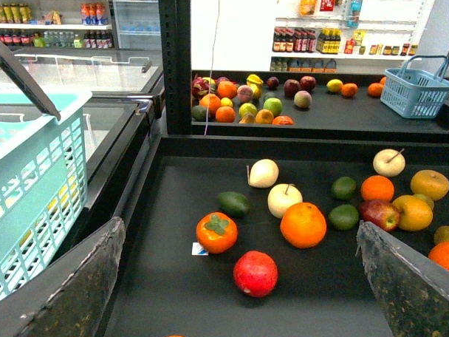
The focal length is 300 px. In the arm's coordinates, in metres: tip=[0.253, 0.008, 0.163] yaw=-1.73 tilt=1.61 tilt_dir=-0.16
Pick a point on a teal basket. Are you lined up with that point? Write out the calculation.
Teal basket: pixel (23, 194)
Where the gripper would land, going straight down: below the image
Offset right in the image ~ -0.209 m
Offset up in the image ~ 0.184 m
Image right, in the arm's axes = (cos(yaw), sin(yaw)) = (cos(-1.73), sin(-1.73)) = (-0.159, -0.987)
Image up, in the arm's axes = (-sin(yaw), cos(yaw)) = (0.987, -0.159)
Move = offset right * image right + offset up * image up = -0.209 * (-0.159, -0.987) + 0.184 * (0.987, -0.159) = (0.215, 0.177) m
Goal = tip + move = (0.253, 0.008) + (0.215, 0.177) = (0.468, 0.185) m
Distance to move = sqrt(0.215**2 + 0.177**2) = 0.278 m
Lined up (within 0.02 m)? 0.278 >= 0.02, so no
